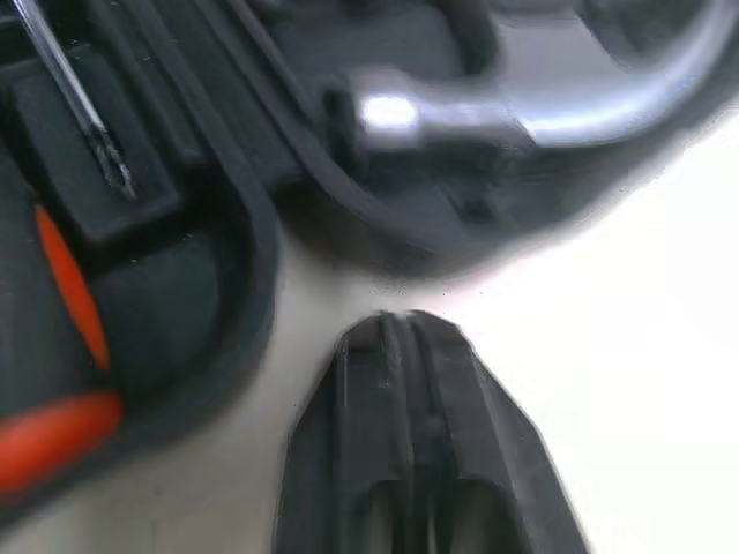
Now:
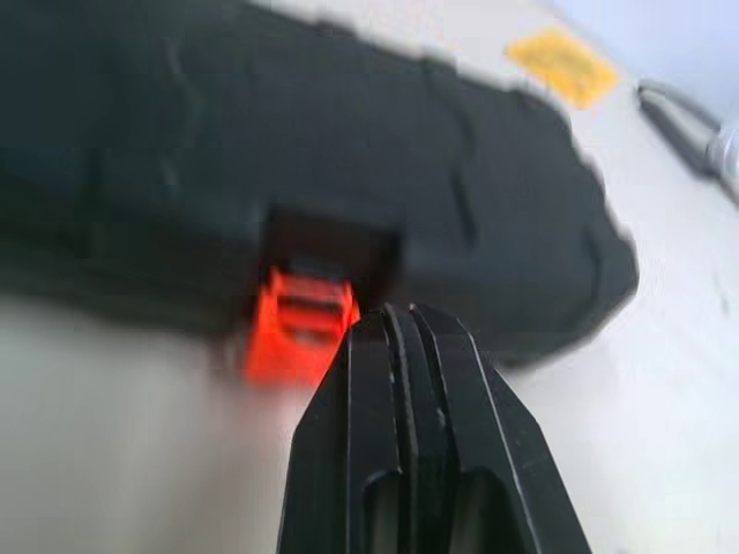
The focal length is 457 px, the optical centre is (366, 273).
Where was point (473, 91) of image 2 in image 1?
out of view
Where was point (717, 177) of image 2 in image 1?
out of view
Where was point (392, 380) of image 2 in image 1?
on the gripper
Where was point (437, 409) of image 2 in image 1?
on the gripper
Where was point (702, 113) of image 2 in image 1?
out of view
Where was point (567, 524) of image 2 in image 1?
on the gripper
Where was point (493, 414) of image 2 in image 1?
on the gripper
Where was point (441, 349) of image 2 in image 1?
on the gripper
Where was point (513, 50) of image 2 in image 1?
out of view
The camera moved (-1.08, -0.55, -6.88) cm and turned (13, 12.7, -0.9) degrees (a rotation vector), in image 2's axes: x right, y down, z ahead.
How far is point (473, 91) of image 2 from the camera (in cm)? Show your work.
Same point in image 1: out of view, so can't triangulate
Depth by eye ≈ 20.2 cm
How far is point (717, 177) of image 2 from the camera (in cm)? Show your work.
Same point in image 1: out of view, so can't triangulate
Depth by eye ≈ 44.3 cm
